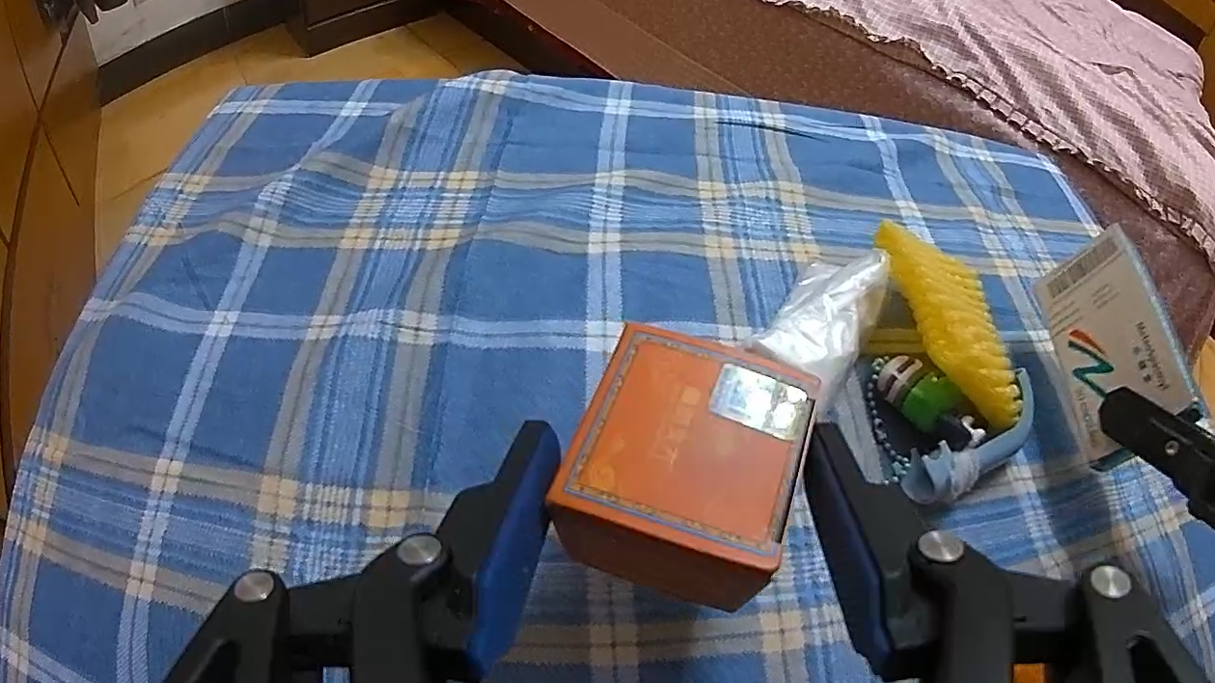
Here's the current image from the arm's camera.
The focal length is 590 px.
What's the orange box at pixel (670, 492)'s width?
1.6 in
